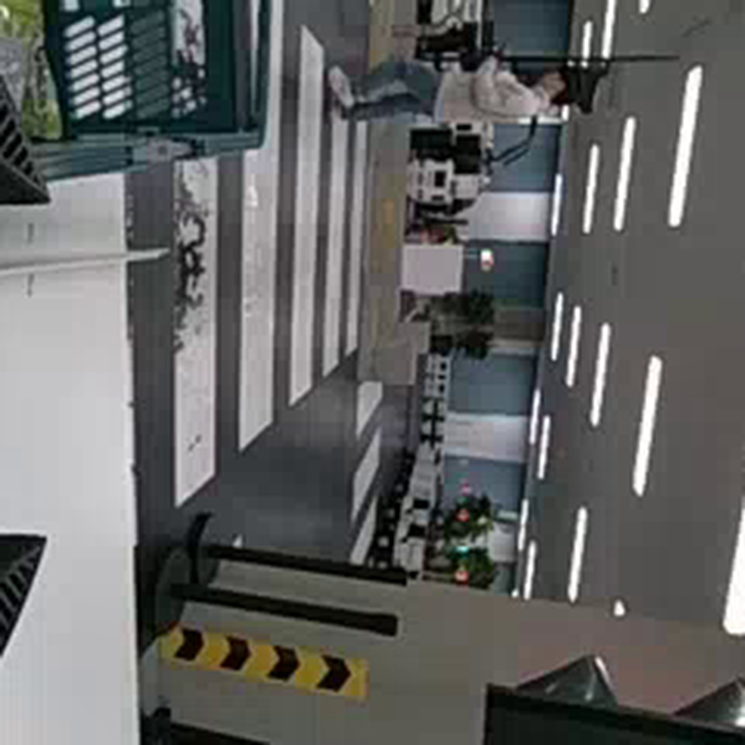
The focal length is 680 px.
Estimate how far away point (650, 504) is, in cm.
567.6
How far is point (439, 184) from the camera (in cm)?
883.5
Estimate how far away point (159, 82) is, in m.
0.47
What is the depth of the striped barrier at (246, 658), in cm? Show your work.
True size ≈ 80.5 cm
Edges: (159, 642), (366, 681)
Size in pixels = sqrt((366 - 159)^2 + (681 - 642)^2) = 211 px
Distance from the camera = focal length * true size / size in pixels = 680 * 80.5 / 211 = 259.4 cm
